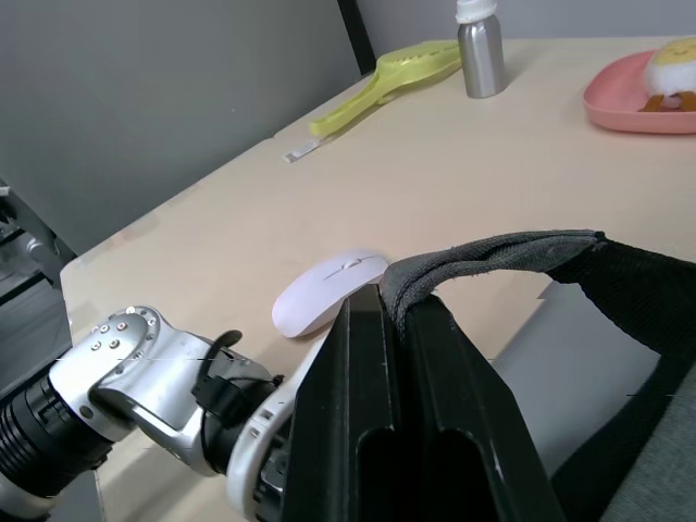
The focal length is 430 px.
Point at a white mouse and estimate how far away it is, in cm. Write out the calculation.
Location: (310, 303)
Endpoints: (278, 330), (371, 251)
Size in pixels = sqrt((371 - 278)^2 + (330 - 251)^2) = 122 px
Real size: about 10.4 cm
Depth = focal length * real size / size in pixels = 430 * 10.4 / 122 = 36.7 cm
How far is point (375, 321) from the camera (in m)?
0.075
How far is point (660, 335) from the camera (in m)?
0.109
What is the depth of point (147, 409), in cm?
21.0
